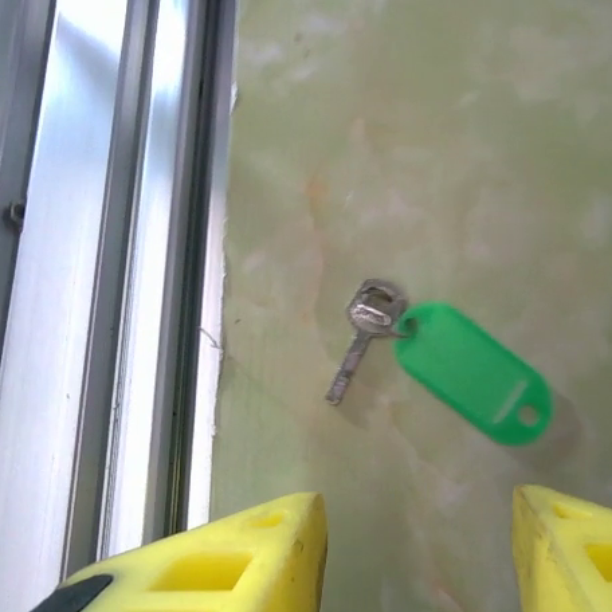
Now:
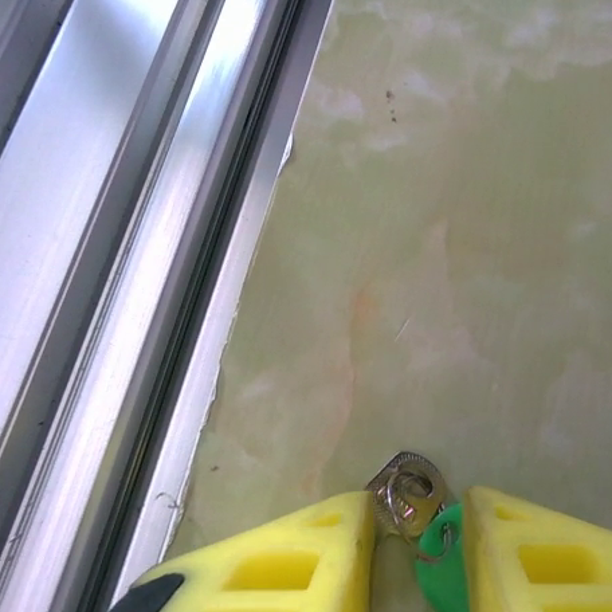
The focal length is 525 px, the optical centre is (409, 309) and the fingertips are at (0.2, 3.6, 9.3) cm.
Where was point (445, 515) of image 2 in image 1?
[407, 314]
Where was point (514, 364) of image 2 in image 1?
[437, 205]
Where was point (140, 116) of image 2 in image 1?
[121, 106]
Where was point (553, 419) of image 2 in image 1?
[474, 237]
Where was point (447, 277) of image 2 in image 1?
[372, 156]
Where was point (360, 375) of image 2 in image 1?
[324, 237]
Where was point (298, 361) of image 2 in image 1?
[278, 237]
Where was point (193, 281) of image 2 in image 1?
[192, 204]
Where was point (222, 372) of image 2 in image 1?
[226, 256]
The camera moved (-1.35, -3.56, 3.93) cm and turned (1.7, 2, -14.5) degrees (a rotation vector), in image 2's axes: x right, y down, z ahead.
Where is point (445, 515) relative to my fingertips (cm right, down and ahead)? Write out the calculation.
Same point in image 1: (407, 314)
Lens distortion: small
Corrected for the turn = (407, 314) rotated by (-1.7, -2, 14.5) degrees = (386, 326)
Parallax in y = 326 − 515 = -189 px
Pixels from centre = 326 − 309 = 17 px
Depth = (focal length × move down − pixels from centre × move ahead) ÷ parallax = (525 × (-3.56) − 17 × 3.93) ÷ (-189) = (-1869 − 66.81) ÷ (-189) = -1935.81 ÷ (-189) = 10.2 cm
Right of the camera = (x − centre x) × depth ÷ focal length = (445 − 409) × 10.2 ÷ 525 = 0.7 cm
Down from the camera = (y − centre y) × depth ÷ focal length = (515 − 309) × 10.2 ÷ 525 = 4.0 cm
Offset = (right, down, depth) − fingertips = (0.7, 4.0, 10.2) − (0.2, 3.6, 9.3) = (0.5, 0.4, 0.9) cm
Would closing now pinch that exact spot? maybe
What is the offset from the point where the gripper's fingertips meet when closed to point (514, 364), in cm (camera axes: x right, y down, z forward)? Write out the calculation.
Same point in image 1: (437, 205)
Lens distortion: small
Corrected for the turn = (437, 205) rotated by (-1.7, -2, 14.5) degrees = (442, 229)
Parallax in y = 229 − 364 = -135 px
Pixels from centre = 229 − 309 = -80 px
Depth = (focal length × move down − pixels from centre × move ahead) ÷ parallax = (525 × (-3.56) − (-80) × 3.93) ÷ (-135) = (-1869 − (-314.4)) ÷ (-135) = -1554.6 ÷ (-135) = 11.5 cm
Right of the camera = (x − centre x) × depth ÷ focal length = (514 − 409) × 11.5 ÷ 525 = 2.3 cm
Down from the camera = (y − centre y) × depth ÷ focal length = (364 − 309) × 11.5 ÷ 525 = 1.2 cm
Offset = (right, down, depth) − fingertips = (2.3, 1.2, 11.5) − (0.2, 3.6, 9.3) = (2.1, -2.4, 2.2) cm
Would closing now pinch that exact spot? no
